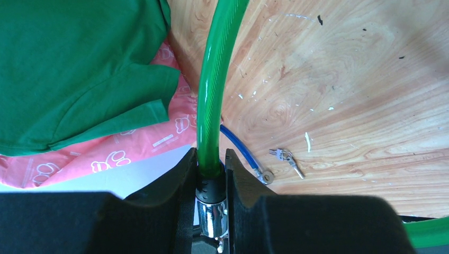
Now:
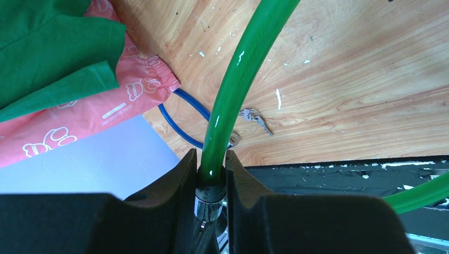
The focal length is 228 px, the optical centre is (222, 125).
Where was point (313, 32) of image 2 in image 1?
[334, 82]
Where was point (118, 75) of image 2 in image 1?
[170, 111]
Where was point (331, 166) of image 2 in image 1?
hidden
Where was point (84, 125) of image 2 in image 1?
[138, 151]
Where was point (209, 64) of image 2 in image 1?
[246, 105]
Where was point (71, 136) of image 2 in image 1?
[127, 159]
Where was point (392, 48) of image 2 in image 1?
[411, 101]
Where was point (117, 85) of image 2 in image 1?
[168, 119]
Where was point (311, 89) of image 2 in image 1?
[337, 135]
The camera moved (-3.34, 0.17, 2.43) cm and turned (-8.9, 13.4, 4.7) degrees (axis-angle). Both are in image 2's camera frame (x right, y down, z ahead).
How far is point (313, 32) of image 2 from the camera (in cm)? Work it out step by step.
In image 1: (334, 82)
Lens distortion: small
Corrected for the turn = (334, 82) rotated by (8.9, -13.4, -4.7) degrees = (272, 42)
Shift in x = 272 − 313 = -41 px
Pixels from centre = 272 − 222 = 50 px
Depth = (focal length × move right − pixels from centre × move ahead) / shift = (228 × (-3.34) − 50 × 2.43) / (-41) = (-761.52 − 121.5) / (-41) = -883.02 / (-41) = 21.5 cm
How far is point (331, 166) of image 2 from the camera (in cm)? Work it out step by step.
In image 1: hidden, so can't triangulate
Estimated depth ≈ 31.4 cm
